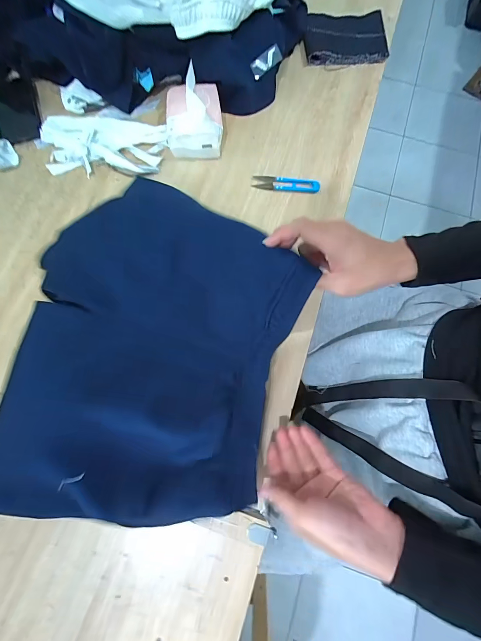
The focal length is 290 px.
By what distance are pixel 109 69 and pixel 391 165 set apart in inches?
59.15

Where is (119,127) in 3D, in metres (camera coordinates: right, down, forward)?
(-0.231, -0.367, 0.559)

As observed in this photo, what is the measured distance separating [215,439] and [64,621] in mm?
285

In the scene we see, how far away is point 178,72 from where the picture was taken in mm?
585

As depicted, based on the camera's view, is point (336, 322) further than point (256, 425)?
Yes

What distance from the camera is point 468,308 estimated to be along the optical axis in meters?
0.400

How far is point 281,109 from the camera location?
0.583 meters

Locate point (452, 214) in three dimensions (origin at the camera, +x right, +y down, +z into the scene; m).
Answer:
(1.139, -0.569, 1.576)

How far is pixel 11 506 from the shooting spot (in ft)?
1.085

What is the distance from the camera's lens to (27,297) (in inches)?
18.60

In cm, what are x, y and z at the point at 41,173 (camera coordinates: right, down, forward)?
(-37.2, -27.4, 54.9)

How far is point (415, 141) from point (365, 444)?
6.051 ft

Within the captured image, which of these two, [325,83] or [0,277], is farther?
[325,83]

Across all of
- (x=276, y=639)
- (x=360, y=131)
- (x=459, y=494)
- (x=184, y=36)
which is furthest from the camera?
(x=276, y=639)

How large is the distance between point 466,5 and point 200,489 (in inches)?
110.89

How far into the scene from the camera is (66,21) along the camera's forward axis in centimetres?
50.0

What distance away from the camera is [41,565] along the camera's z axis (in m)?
0.372

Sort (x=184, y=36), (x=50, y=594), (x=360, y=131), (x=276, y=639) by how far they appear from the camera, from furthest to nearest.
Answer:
(x=276, y=639) → (x=360, y=131) → (x=184, y=36) → (x=50, y=594)

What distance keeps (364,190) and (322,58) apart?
1011 millimetres

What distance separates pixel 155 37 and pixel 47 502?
737 millimetres

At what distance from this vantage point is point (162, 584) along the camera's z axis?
0.369m

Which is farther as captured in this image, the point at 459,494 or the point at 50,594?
the point at 50,594

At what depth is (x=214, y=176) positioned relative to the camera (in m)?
0.551
